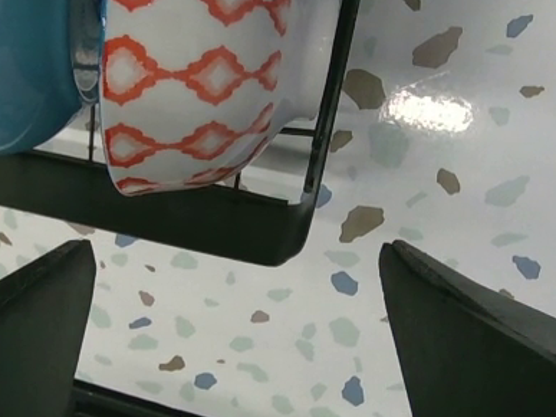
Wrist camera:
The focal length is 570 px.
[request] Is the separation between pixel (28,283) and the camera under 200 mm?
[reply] yes
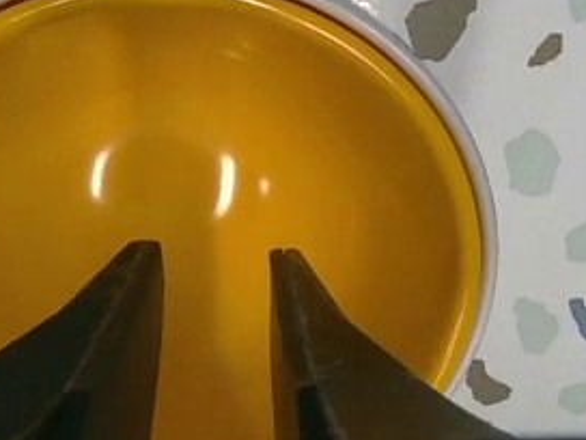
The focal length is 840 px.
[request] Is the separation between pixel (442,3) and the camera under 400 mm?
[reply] yes
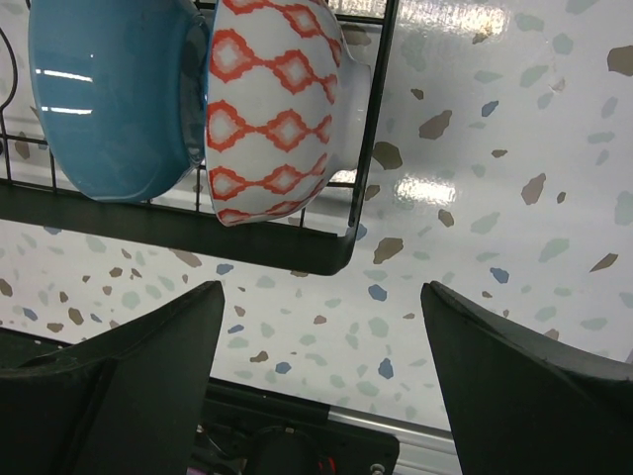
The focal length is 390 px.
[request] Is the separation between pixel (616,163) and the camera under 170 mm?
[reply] no
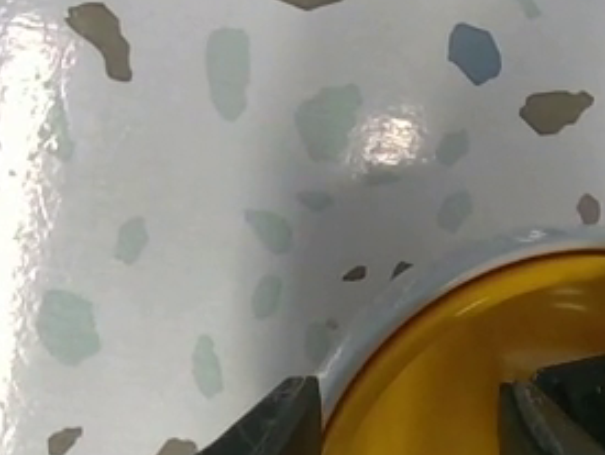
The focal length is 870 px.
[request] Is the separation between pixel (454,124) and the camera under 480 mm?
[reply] yes
